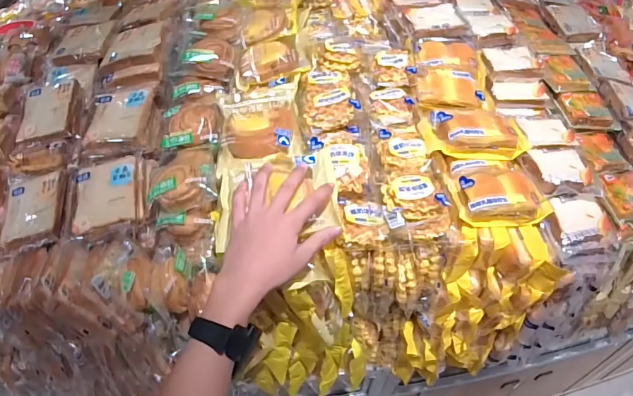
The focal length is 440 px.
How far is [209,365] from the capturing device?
0.392 metres

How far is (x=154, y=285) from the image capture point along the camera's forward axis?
21.74 inches

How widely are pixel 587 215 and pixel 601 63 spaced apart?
42.5 centimetres

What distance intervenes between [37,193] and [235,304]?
413 millimetres

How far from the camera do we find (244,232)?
0.487 metres

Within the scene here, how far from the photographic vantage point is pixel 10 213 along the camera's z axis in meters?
0.566

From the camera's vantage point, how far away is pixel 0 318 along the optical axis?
1.650ft

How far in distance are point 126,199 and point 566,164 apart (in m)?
0.669

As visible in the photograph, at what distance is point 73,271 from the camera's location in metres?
0.542

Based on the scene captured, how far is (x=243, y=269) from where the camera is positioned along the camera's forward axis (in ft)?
1.491

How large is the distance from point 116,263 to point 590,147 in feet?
2.670

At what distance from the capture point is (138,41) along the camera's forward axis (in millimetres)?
721

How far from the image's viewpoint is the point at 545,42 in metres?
0.785

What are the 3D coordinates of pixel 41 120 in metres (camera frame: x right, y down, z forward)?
(-0.476, -0.148, 0.640)

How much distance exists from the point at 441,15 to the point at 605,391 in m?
1.581

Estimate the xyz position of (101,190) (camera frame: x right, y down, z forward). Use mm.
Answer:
(-318, -19, 589)

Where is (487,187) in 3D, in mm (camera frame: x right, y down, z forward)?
(235, -19, 571)
